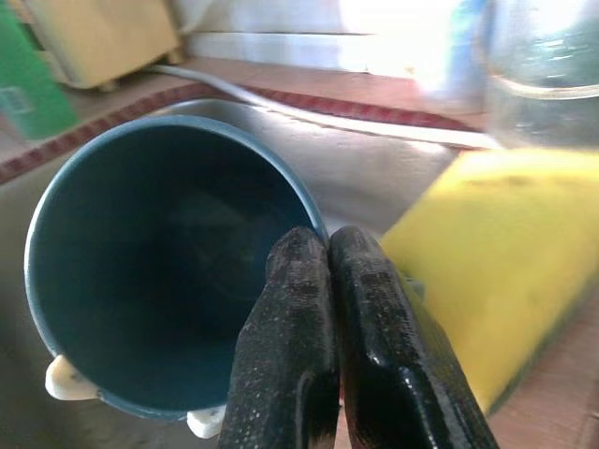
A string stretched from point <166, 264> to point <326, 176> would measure 24 cm.
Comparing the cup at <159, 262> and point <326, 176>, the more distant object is point <326, 176>.
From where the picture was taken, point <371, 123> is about 30 cm away.
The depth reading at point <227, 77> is 47 cm.
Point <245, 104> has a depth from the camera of 41 cm.
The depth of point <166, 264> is 16 cm.
